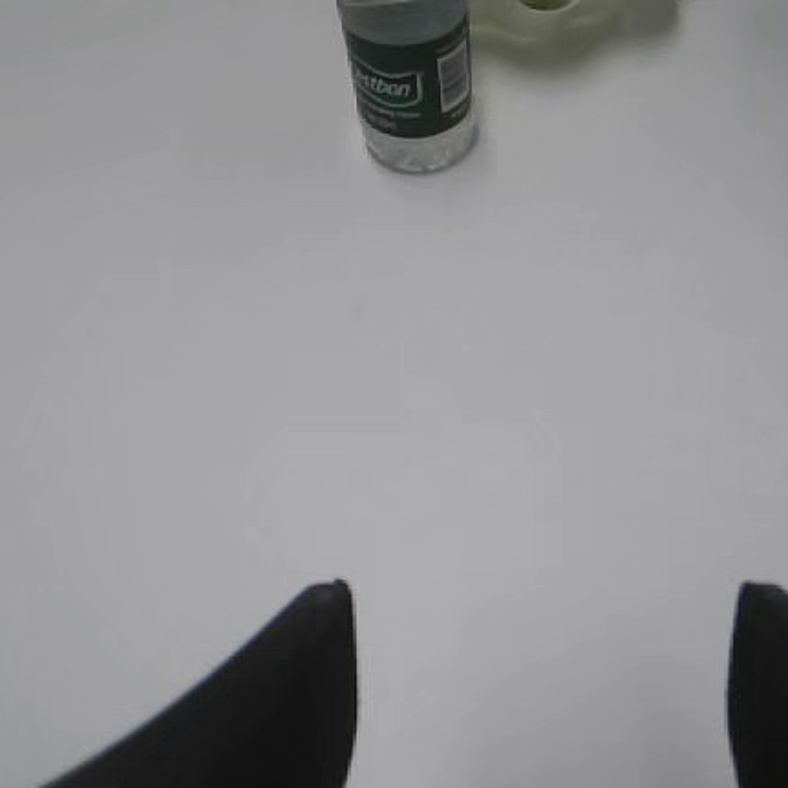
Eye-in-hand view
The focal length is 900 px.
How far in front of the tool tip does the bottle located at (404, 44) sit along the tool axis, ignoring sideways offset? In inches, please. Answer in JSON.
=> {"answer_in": 12.9}
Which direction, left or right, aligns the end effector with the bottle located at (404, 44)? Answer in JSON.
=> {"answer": "left"}
